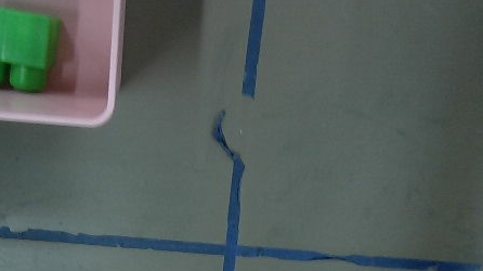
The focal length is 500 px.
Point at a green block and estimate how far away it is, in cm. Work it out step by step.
Location: (3, 40)
Edge pixels: (1, 84), (12, 9)
Size in the image = sqrt((12 - 1)^2 + (84 - 9)^2) = 76 px
Physical size: about 5.8 cm
Depth = focal length * physical size / size in the image = 500 * 5.8 / 76 = 38.2 cm
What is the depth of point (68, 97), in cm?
38.6
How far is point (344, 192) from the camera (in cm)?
42.5
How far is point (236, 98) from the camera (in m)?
0.407
